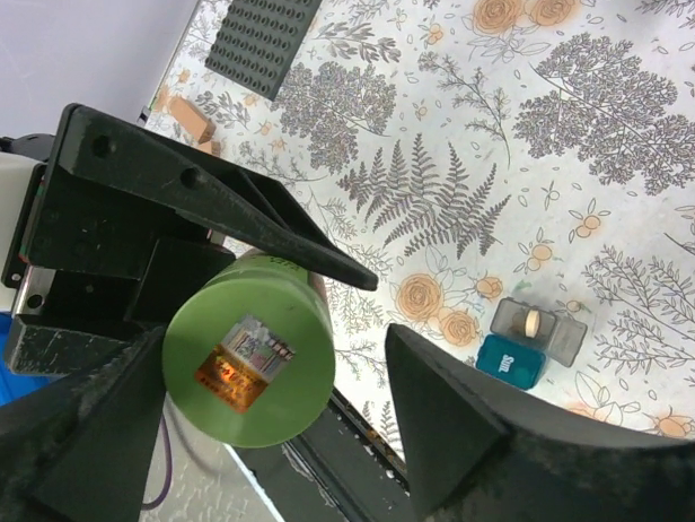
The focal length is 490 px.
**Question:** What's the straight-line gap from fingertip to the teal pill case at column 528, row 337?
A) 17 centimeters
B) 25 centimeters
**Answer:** B) 25 centimeters

